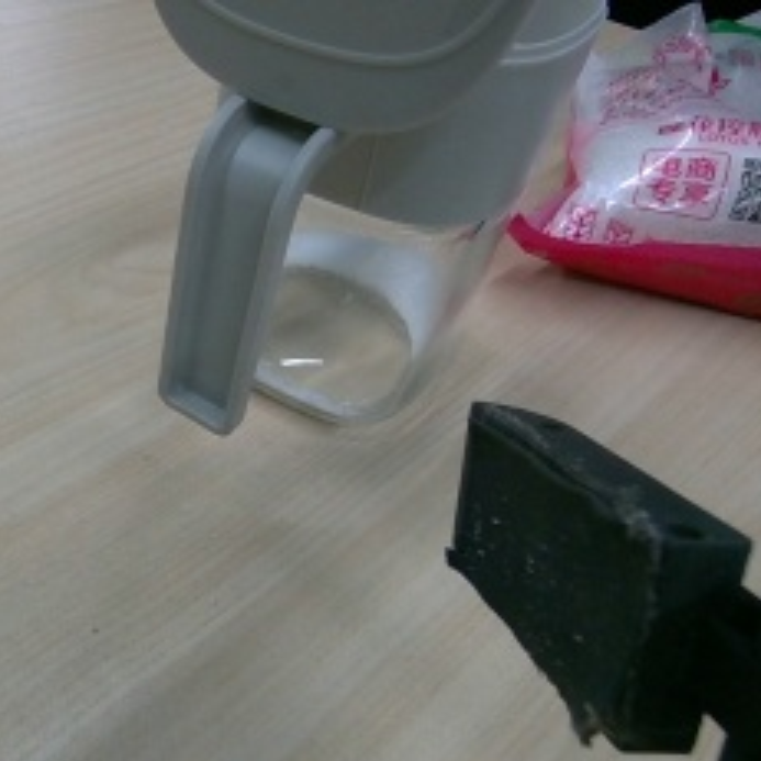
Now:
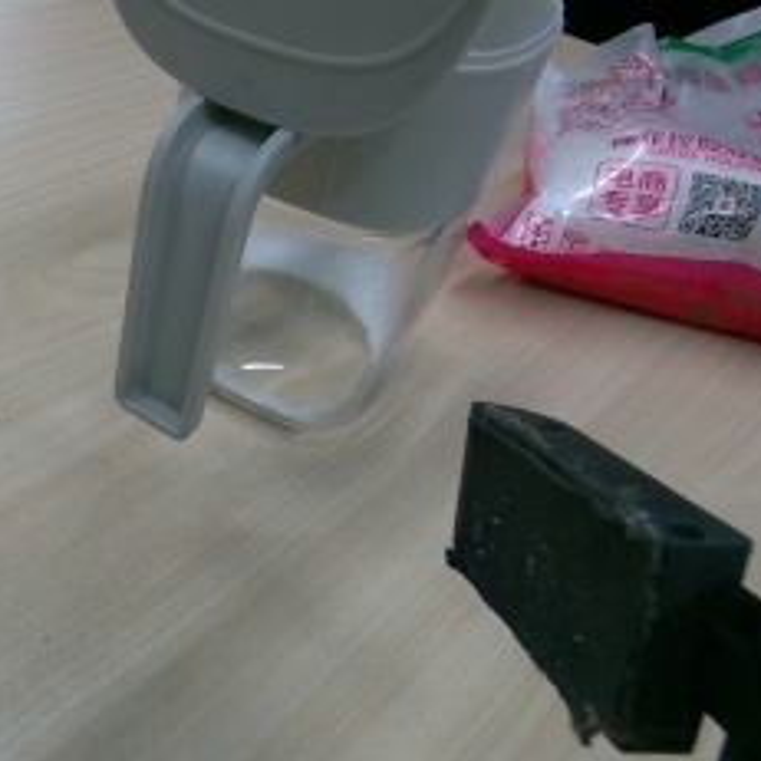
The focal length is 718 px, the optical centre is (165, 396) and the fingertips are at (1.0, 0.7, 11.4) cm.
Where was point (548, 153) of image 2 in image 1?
[591, 143]
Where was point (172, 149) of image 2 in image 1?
[215, 150]
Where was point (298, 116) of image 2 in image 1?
[339, 115]
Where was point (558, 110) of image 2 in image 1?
[601, 98]
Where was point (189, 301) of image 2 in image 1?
[233, 299]
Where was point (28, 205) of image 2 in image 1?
[67, 208]
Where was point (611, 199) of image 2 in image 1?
[657, 188]
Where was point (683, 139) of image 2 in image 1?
[733, 125]
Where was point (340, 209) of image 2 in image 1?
[382, 205]
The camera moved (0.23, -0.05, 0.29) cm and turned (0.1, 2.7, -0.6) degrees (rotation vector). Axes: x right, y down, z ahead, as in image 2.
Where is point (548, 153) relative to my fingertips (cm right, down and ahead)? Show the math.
Same point in image 1: (591, 143)
Lens distortion: small
Corrected for the turn = (591, 143) rotated by (-0.1, -2.7, 0.6) degrees = (549, 155)
Parallax in y = 155 − 153 = 2 px, too small to triangulate
Depth by eye ≈ 27.2 cm
Right of the camera ≈ 14.7 cm
Down from the camera ≈ -9.3 cm
Offset = (right, down, depth) − fingertips = (14.7, -9.3, 27.2) − (1.0, 0.7, 11.4) = (13.7, -10.0, 15.8) cm
Between the fingers? no
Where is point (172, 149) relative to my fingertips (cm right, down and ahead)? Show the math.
Same point in image 1: (215, 150)
Lens distortion: small
Corrected for the turn = (215, 150) rotated by (-0.1, -2.7, 0.6) degrees = (184, 152)
Parallax in x = 184 − 172 = 12 px
Pixels from centre = 184 − 165 = 19 px
Depth = (focal length × move right − pixels from centre × move ahead) / parallax = (718 × 0.23 − 19 × 0.29) / 12 = (165.14 − 5.51) / 12 = 159.63 / 12 = 13.3 cm
Right of the camera = (x − centre x) × depth / focal length = (172 − 165) × 13.3 / 718 = 0.1 cm
Down from the camera = (y − centre y) × depth / focal length = (149 − 396) × 13.3 / 718 = -4.6 cm
Offset = (right, down, depth) − fingertips = (0.1, -4.6, 13.3) − (1.0, 0.7, 11.4) = (-0.9, -5.3, 1.9) cm
Between the fingers? no
